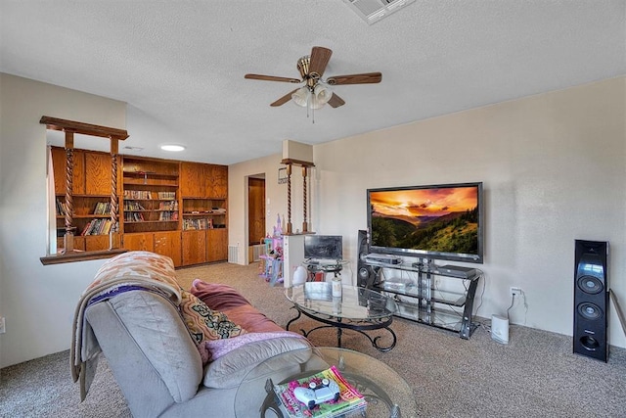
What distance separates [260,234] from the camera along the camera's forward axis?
7098 millimetres

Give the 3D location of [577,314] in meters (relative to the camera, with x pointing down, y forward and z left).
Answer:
(0.85, 2.27, -2.14)

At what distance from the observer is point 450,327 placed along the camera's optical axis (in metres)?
2.78

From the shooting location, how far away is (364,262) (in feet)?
11.8

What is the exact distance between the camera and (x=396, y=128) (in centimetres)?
372

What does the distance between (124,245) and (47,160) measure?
320 cm

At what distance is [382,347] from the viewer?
96.0 inches

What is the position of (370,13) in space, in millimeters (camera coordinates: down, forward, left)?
(-1106, 1589, -324)

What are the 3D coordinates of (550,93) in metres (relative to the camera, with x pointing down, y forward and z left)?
(-1.10, 2.67, -2.26)

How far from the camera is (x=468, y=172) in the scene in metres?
3.16

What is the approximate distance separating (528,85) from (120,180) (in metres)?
6.20

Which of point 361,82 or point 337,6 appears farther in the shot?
point 361,82

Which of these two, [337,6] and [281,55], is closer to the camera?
[337,6]

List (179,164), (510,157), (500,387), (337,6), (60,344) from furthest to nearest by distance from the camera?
(179,164), (510,157), (60,344), (500,387), (337,6)

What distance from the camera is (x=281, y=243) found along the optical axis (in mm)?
5000

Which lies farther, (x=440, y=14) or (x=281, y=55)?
(x=281, y=55)

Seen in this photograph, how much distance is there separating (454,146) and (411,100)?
0.84 metres

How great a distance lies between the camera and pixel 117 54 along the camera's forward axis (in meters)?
1.98

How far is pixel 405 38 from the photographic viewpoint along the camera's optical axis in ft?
6.02

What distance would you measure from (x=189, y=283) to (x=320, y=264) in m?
2.34

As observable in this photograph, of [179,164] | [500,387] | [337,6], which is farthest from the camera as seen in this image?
[179,164]

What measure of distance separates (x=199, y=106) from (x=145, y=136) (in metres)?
1.65

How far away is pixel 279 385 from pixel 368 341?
1521 mm
